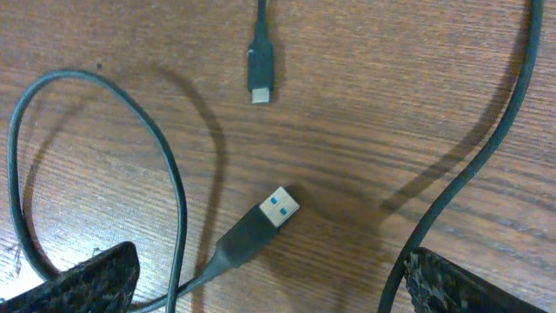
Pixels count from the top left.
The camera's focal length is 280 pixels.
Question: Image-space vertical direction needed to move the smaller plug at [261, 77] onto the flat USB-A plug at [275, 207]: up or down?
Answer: down

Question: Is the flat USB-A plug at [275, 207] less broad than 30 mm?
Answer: yes

